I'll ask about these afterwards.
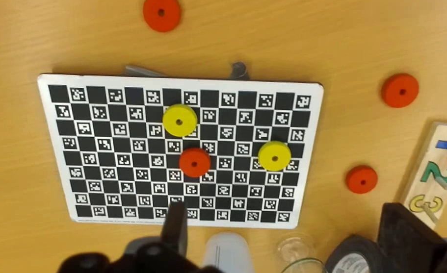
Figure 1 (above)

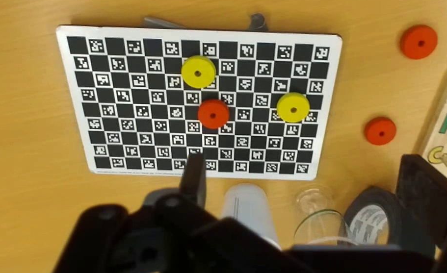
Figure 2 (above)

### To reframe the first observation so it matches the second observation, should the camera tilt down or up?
down

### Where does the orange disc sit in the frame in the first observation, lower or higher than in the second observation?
lower

